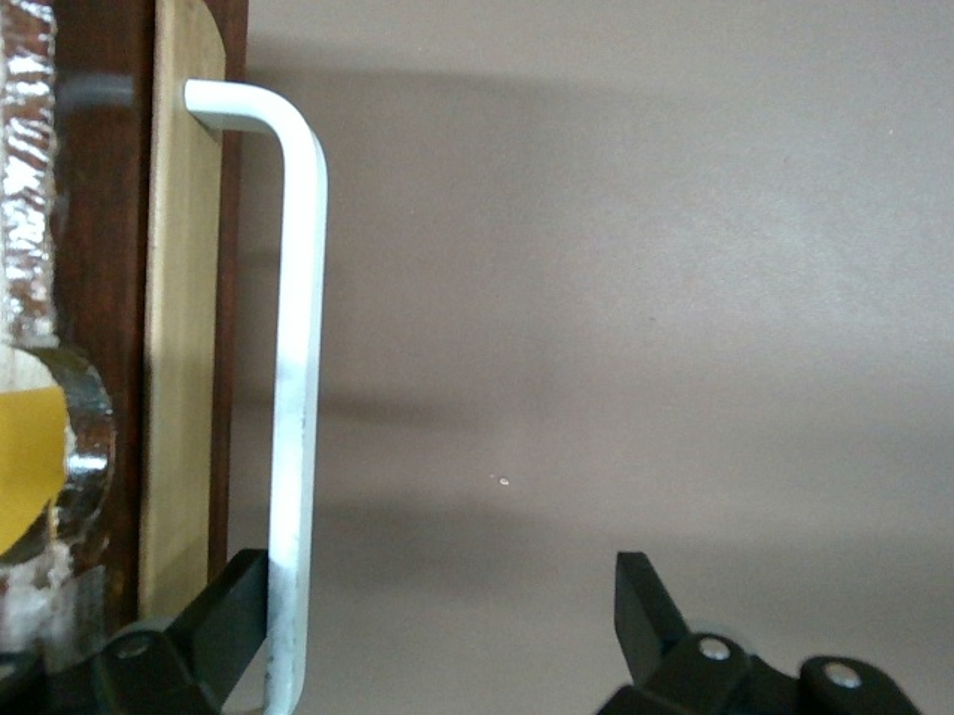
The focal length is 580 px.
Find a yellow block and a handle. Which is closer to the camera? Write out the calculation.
Yellow block: pixel (32, 413), depth ≈ 11.1 cm
Handle: pixel (224, 105), depth ≈ 13.8 cm
Comparison: 11.1 < 13.8
Answer: yellow block
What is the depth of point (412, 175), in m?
0.280
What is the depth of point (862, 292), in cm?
27.1
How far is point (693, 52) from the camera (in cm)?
27.0
